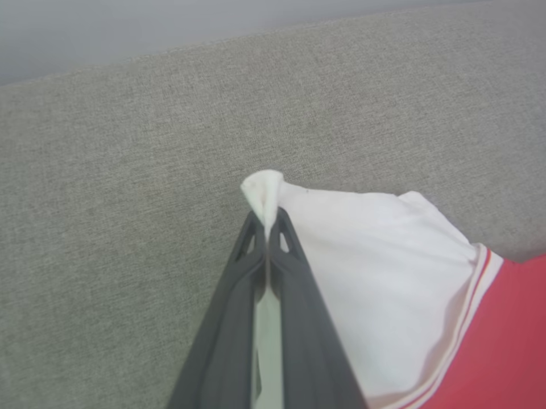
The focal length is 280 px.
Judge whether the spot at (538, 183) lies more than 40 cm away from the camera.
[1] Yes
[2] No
[2] No
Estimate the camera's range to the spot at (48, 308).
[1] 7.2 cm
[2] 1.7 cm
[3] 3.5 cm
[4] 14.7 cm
[4] 14.7 cm
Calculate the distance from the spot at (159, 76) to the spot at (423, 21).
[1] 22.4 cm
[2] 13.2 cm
[1] 22.4 cm
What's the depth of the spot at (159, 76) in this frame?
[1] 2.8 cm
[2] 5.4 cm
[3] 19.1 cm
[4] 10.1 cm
[3] 19.1 cm
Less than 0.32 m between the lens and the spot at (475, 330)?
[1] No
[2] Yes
[2] Yes
